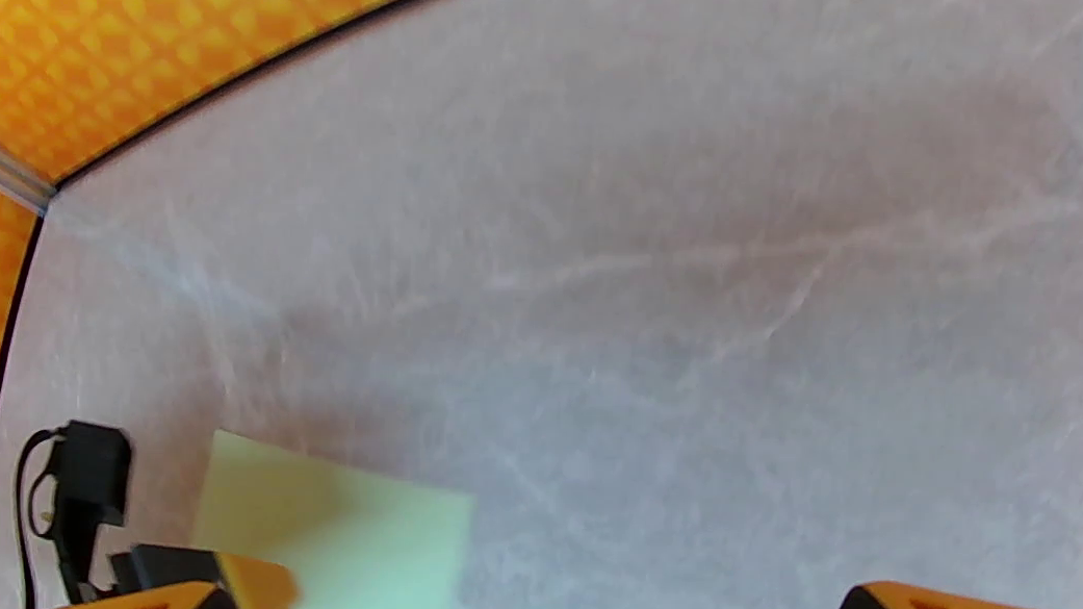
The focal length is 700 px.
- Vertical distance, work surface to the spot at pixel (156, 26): 0.084 m.
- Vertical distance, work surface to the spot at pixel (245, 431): 0.000 m.
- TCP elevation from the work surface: 0.188 m.
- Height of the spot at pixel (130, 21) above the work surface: 0.105 m.
